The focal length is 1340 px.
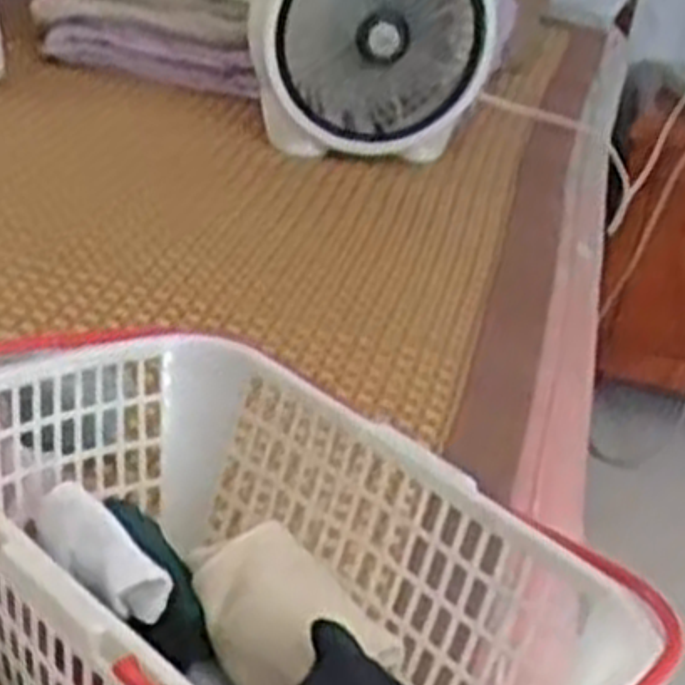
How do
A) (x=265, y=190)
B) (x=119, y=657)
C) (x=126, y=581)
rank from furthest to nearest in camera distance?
(x=265, y=190)
(x=126, y=581)
(x=119, y=657)

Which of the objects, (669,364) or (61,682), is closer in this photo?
(61,682)

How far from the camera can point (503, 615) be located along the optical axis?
1.749 feet

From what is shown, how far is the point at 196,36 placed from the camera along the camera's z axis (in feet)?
4.66

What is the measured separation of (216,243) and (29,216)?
146 millimetres

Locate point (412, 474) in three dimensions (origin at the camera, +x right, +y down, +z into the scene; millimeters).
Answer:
(29, 55, 558)

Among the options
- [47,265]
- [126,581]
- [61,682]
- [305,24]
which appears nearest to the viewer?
[61,682]

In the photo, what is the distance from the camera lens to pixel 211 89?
1.40 meters

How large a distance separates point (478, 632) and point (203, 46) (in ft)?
3.26

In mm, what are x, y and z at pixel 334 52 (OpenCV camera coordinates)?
(-9, -282, 1332)

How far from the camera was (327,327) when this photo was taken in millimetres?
936

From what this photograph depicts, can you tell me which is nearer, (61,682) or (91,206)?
(61,682)

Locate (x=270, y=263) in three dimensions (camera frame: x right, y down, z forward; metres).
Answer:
(-0.055, -0.060, 1.023)

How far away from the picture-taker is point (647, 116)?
199.8 centimetres

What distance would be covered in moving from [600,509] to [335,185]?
35.77 inches

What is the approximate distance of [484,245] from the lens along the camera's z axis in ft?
3.71

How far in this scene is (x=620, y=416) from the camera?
6.418 feet

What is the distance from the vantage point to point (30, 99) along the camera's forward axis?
131.8 centimetres

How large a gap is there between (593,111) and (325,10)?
42.9cm

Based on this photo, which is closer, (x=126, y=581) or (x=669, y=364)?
(x=126, y=581)

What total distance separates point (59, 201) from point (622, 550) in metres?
1.14

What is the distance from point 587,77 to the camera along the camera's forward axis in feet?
5.36

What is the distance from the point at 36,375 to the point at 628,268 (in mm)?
1461
